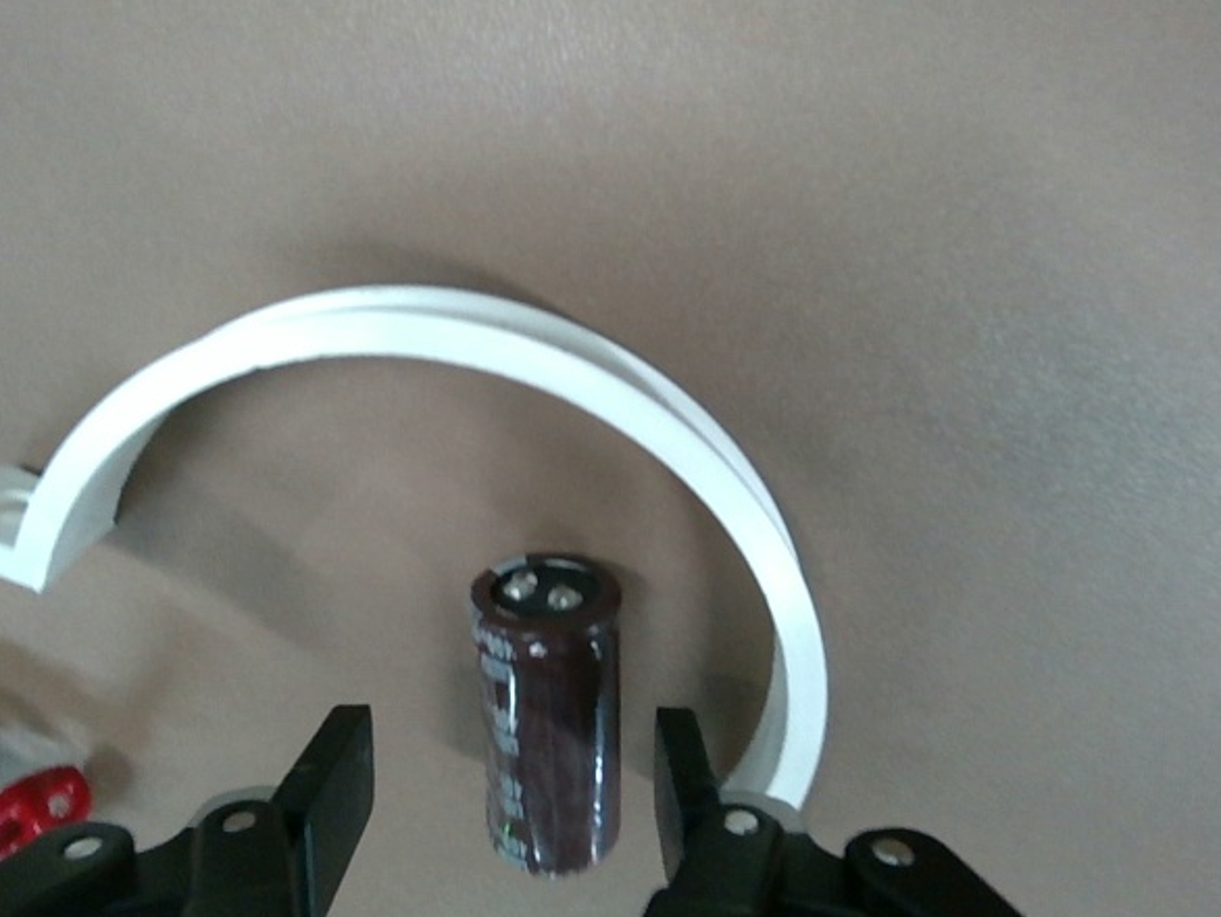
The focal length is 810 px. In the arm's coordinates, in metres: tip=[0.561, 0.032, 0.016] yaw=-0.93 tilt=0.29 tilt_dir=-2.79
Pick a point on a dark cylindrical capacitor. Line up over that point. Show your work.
Dark cylindrical capacitor: pixel (549, 711)
Going straight down, the gripper lands at: (510, 774)
Gap right in the picture ≈ 0.009 m
Gap up in the picture ≈ 0.021 m
Picture right, in the arm's axes = (cos(yaw), sin(yaw)) = (cos(-0.93), sin(-0.93)) = (0.598, -0.802)
Picture up, in the arm's axes = (-sin(yaw), cos(yaw)) = (0.802, 0.598)
Move = gap right × picture right + gap up × picture up = 0.009 × (0.598, -0.802) + 0.021 × (0.802, 0.598) = (0.022, 0.005) m
Goal = tip + move = (0.561, 0.032) + (0.022, 0.005) = (0.583, 0.037) m
Length of the move = √(0.022² + 0.005²) = 0.023 m
Lined up to begin with (within 0.02 m)? 0.023 ≥ 0.02, so no
